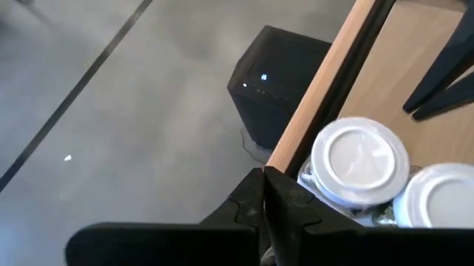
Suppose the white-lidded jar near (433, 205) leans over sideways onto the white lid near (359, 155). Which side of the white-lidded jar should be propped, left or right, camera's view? left
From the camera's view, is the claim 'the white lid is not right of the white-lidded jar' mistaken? no
